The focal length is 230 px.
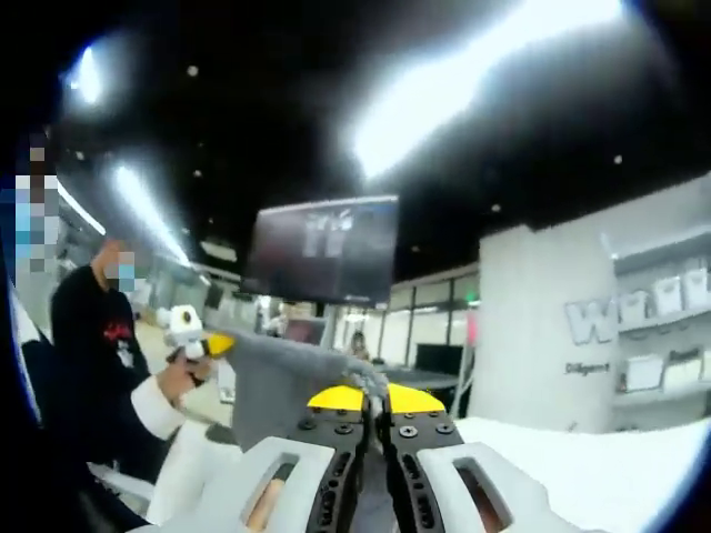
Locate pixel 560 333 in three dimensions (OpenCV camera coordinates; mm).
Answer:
(2028, 615, 1872)

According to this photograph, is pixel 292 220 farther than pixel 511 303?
No

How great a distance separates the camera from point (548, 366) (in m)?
1.869

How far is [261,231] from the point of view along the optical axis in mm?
862

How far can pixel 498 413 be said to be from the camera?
212.7 cm

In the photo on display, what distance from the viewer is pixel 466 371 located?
250.1 cm

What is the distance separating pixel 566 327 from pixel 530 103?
7.165 ft

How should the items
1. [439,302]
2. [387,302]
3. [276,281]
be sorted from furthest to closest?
[439,302] > [276,281] > [387,302]

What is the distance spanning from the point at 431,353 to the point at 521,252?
7.118ft

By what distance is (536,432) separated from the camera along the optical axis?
0.607 m

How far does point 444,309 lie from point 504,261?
171.5 cm

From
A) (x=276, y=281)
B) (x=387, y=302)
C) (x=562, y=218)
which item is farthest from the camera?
(x=562, y=218)

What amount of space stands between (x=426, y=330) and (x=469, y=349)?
1798 millimetres

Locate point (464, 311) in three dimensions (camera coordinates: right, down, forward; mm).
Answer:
(1589, 596, 3762)

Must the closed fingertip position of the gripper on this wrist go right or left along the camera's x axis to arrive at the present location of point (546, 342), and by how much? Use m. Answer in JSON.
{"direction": "right", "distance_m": 1.901}

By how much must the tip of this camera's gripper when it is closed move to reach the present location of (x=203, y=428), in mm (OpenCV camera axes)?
(-448, 340, 271)

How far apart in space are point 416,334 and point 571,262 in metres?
3.192

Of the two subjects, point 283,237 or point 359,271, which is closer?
point 359,271

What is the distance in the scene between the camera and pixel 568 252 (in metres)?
1.992

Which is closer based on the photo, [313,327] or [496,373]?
[313,327]

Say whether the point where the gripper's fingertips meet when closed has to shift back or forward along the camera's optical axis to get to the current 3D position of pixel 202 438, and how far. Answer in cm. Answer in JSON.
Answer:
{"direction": "forward", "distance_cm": 22.6}

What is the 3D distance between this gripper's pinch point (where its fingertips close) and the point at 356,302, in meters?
0.531

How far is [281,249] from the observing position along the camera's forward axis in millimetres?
797

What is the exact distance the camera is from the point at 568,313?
1857 mm

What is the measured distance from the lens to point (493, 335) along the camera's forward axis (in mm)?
2504

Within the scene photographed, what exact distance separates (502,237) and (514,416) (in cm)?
225.9

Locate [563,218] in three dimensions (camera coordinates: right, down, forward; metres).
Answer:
(2.359, -0.716, 2.110)
